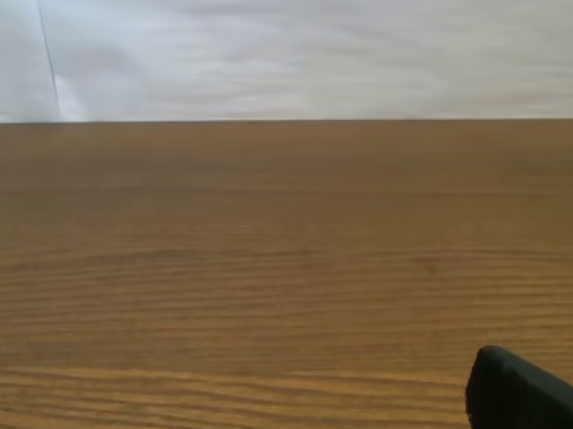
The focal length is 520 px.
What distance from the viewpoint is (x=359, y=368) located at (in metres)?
0.320

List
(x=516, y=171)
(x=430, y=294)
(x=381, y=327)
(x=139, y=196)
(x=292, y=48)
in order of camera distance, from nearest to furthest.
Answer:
(x=381, y=327), (x=430, y=294), (x=139, y=196), (x=516, y=171), (x=292, y=48)

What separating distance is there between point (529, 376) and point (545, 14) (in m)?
0.603

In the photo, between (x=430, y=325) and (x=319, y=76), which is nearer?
(x=430, y=325)

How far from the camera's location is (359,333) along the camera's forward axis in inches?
13.62

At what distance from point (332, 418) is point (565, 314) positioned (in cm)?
18.6

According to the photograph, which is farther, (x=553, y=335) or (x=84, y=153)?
(x=84, y=153)

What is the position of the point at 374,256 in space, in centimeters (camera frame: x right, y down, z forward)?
(6.7, 3.3, 41.6)

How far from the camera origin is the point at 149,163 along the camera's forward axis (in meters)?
0.531

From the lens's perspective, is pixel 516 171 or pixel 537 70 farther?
pixel 537 70

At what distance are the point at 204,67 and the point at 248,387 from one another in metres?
0.407

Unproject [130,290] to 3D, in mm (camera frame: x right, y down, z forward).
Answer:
(-114, 56, 366)

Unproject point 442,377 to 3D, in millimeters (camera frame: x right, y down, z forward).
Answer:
(91, 96, 319)

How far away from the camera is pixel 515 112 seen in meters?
0.654

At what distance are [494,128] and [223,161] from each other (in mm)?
322

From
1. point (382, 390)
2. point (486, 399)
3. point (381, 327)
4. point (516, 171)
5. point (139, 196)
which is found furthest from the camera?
point (516, 171)

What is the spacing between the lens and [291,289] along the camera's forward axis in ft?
1.241

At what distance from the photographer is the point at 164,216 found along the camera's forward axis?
17.70 inches

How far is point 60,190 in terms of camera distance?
481 millimetres

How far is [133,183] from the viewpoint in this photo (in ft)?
1.624

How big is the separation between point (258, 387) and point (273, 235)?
0.156m

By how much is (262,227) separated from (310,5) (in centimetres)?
27.2

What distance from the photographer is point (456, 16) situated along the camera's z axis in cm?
58.3
